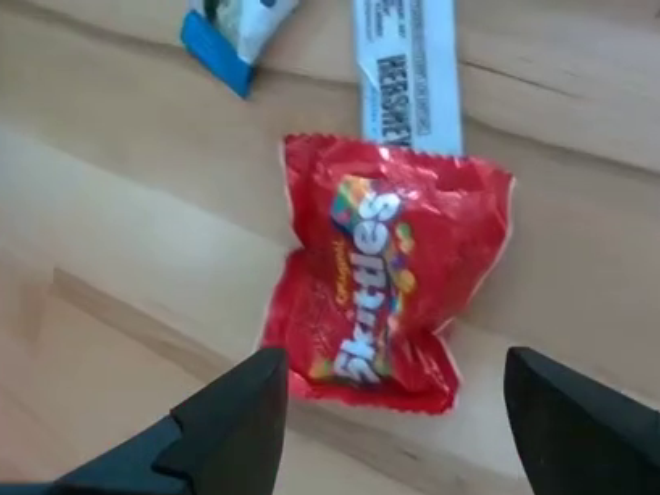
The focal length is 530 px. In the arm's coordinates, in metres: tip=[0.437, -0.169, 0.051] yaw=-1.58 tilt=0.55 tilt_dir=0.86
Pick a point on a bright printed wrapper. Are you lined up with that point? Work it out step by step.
Bright printed wrapper: at (401, 210)
Spot straight below the gripper: (458, 353)
Gap right in the image ≈ -0.013 m
Gap up in the image ≈ 0.039 m
Image right, in the arm's axes = (cos(yaw), sin(yaw)) = (cos(-1.58), sin(-1.58)) = (-0.009, -1.000)
Image up, in the arm's axes = (-sin(yaw), cos(yaw)) = (1.000, -0.009)
Move = gap right * image right + gap up * image up = -0.013 * (-0.009, -1.000) + 0.039 * (1.000, -0.009) = (0.039, 0.013) m
Target = tip + move = (0.437, -0.169) + (0.039, 0.013) = (0.476, -0.156) m
Length of the move = sqrt(0.039^2 + 0.013^2) = 0.041 m
Lined up (within 0.02 m)? 0.041 >= 0.02, so no
